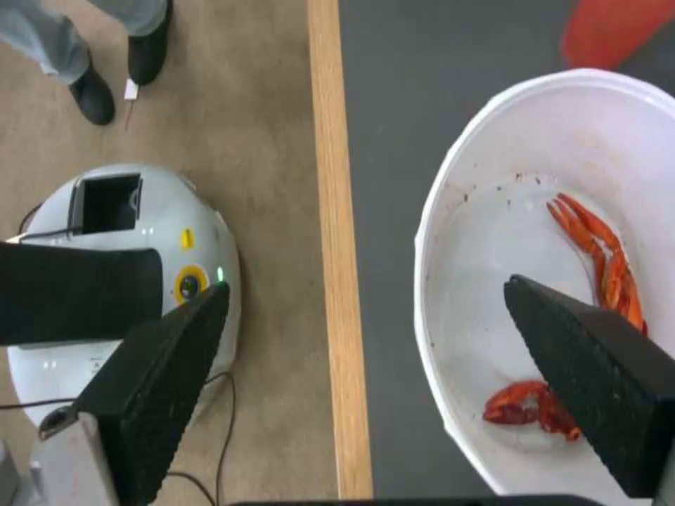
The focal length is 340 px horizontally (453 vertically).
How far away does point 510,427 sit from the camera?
295 mm

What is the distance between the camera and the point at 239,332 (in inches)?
45.05

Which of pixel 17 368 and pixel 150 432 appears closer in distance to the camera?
pixel 150 432

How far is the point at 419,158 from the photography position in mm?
330

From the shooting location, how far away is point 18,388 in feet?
2.786

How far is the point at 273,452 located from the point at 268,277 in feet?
1.419

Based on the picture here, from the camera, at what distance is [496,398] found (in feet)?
0.969

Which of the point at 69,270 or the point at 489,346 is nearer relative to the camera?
the point at 489,346

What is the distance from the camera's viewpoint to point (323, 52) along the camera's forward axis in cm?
35.1

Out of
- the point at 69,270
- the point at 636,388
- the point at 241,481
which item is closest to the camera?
the point at 636,388

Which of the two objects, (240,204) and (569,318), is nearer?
(569,318)

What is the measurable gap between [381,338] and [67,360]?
898mm

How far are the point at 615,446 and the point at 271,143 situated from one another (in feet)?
3.964

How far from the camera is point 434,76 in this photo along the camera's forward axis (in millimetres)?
336

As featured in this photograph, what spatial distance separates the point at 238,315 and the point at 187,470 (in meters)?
0.430

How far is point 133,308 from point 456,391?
792 millimetres

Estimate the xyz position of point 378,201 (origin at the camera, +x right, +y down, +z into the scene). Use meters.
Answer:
(0.039, -0.039, 0.332)

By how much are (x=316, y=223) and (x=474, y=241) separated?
0.896m

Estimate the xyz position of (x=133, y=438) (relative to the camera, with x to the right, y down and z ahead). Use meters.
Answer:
(-0.043, 0.029, 0.071)

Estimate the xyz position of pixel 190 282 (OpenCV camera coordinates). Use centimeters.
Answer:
(-37.2, 5.2, 85.2)

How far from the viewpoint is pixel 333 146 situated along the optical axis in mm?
346

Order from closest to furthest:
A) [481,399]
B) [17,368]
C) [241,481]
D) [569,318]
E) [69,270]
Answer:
[569,318] → [481,399] → [69,270] → [17,368] → [241,481]

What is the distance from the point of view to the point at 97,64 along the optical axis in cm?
124.0
